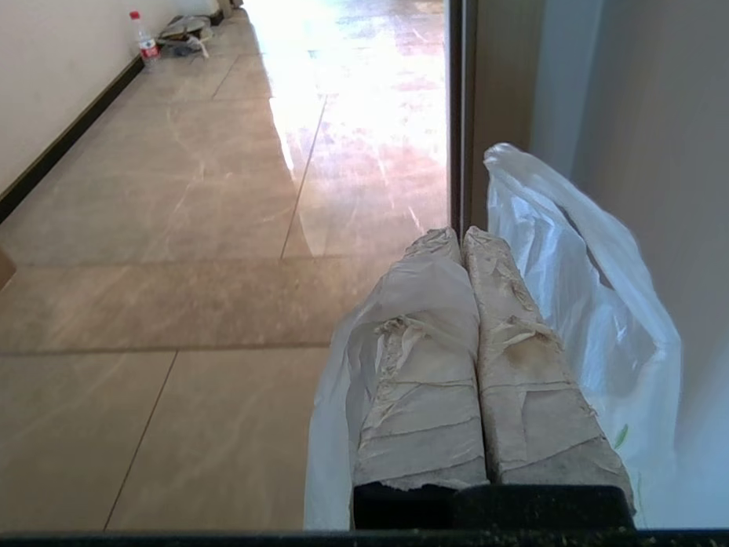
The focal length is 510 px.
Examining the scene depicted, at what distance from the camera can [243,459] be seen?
32.79 inches

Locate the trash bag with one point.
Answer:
(603,303)

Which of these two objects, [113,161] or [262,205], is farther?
[113,161]

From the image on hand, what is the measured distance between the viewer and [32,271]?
1244mm

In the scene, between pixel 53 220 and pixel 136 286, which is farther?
pixel 53 220

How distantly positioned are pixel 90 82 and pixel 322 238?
1.14 metres

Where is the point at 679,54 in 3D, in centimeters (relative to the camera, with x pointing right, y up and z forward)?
(24.9, 17.4, 37.8)

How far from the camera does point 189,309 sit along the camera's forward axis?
1092 mm

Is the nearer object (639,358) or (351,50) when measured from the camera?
(639,358)

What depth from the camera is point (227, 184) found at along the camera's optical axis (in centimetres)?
141.9

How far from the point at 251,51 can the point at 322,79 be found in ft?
1.50

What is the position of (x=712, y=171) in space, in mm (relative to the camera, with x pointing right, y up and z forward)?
(251, 74, 343)

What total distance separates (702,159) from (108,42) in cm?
205.6

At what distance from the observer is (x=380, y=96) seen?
171.3cm

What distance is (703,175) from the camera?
0.36 meters

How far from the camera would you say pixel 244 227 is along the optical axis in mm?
1270

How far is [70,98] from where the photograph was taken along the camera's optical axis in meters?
1.69

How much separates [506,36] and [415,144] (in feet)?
3.02
